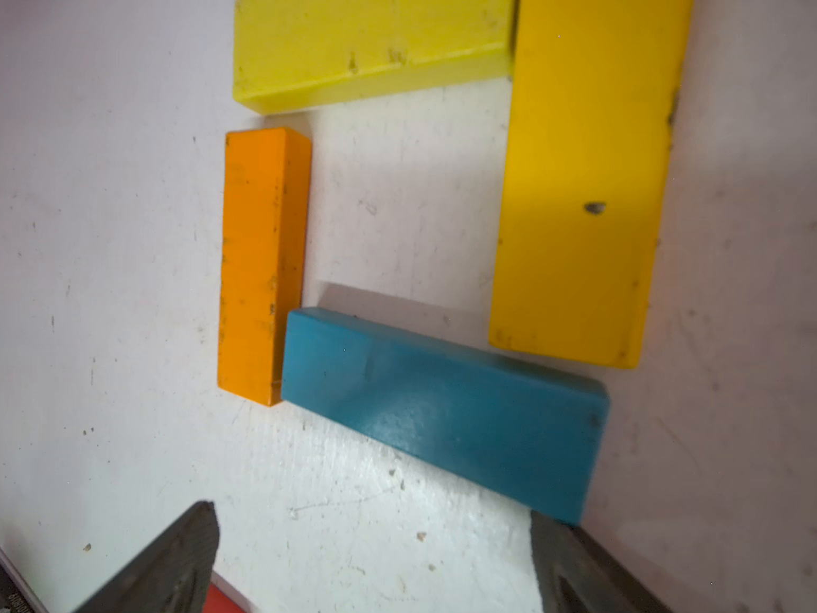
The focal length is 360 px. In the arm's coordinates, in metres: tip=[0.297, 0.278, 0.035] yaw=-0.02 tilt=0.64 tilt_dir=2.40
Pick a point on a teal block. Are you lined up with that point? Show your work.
Teal block: at (498, 418)
Going straight down, the gripper lands at: (421, 479)
Gap right in the picture ~ 0.026 m
Gap up in the picture ~ 0.028 m
Picture right, in the arm's axes = (cos(yaw), sin(yaw)) = (cos(-0.02), sin(-0.02)) = (1.000, -0.020)
Picture up, in the arm's axes = (-sin(yaw), cos(yaw)) = (0.020, 1.000)
Move = gap right * picture right + gap up * picture up = 0.026 * (1.000, -0.020) + 0.028 * (0.020, 1.000) = (0.027, 0.027) m
Target = tip + move = (0.297, 0.278) + (0.027, 0.027) = (0.324, 0.305) m
Distance to move = sqrt(0.027**2 + 0.027**2) = 0.038 m
Lined up (within 0.02 m)? 0.038 >= 0.02, so no
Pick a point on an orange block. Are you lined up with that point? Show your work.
Orange block: at (264, 155)
Going straight down, the gripper lands at: (421, 479)
Gap right in the picture ~ -0.049 m
Gap up in the picture ~ 0.098 m
Picture right, in the arm's axes = (cos(yaw), sin(yaw)) = (cos(-0.02), sin(-0.02)) = (1.000, -0.020)
Picture up, in the arm's axes = (-sin(yaw), cos(yaw)) = (0.020, 1.000)
Move = gap right * picture right + gap up * picture up = -0.049 * (1.000, -0.020) + 0.098 * (0.020, 1.000) = (-0.047, 0.099) m
Target = tip + move = (0.297, 0.278) + (-0.047, 0.099) = (0.250, 0.377) m
Distance to move = sqrt((-0.047)**2 + 0.099**2) = 0.110 m
Lined up (within 0.02 m)? 0.110 >= 0.02, so no
